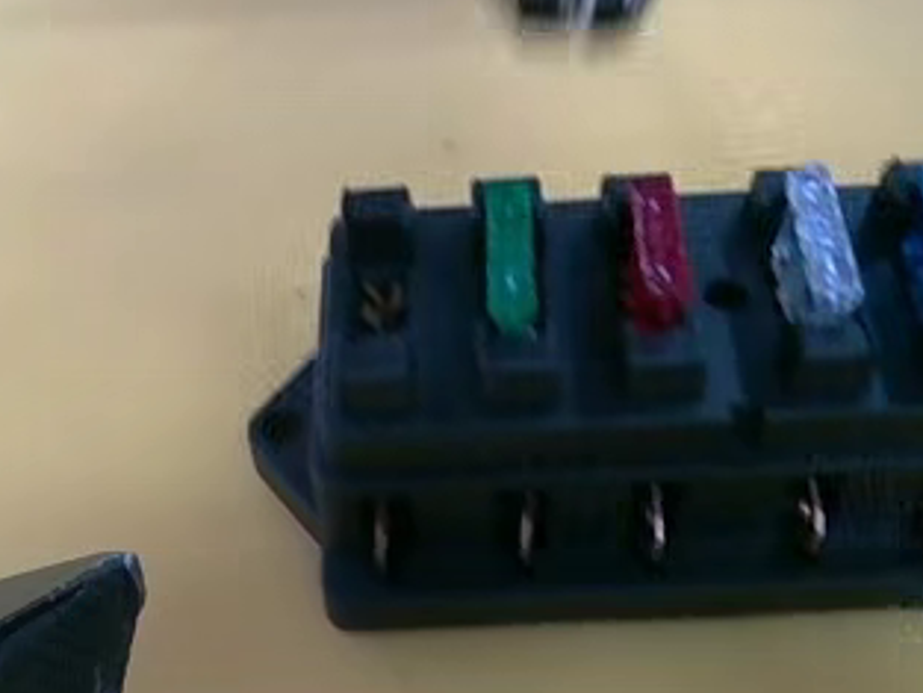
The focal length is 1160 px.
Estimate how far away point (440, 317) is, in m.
0.134
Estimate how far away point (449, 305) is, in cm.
13.5
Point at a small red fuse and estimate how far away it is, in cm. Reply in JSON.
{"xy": [659, 287], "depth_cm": 12.7}
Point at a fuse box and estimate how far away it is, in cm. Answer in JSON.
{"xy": [641, 399], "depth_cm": 12.7}
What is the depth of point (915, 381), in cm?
12.6
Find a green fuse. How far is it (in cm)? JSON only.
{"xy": [508, 204], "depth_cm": 13.5}
